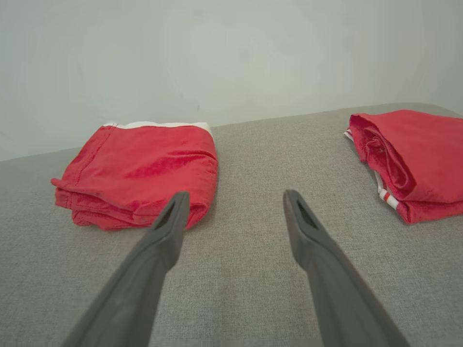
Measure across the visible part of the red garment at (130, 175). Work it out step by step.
Physical span ≈ 15.5 cm
Opposite edges: (62, 177), (217, 173)
Span in pixels = √((217 − 62)² + (177 − 173)²) = 155 px
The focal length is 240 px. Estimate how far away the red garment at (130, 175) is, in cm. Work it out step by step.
Depth = focal length × physical span ÷ span in pixels = 240 × 15.5 ÷ 155 = 24.0 cm
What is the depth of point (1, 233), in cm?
26.5
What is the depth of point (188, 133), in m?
0.30
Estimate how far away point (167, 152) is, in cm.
27.2
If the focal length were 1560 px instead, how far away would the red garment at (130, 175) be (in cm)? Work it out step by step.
Depth = focal length × physical span ÷ span in pixels = 1560 × 15.5 ÷ 155 = 156.0 cm
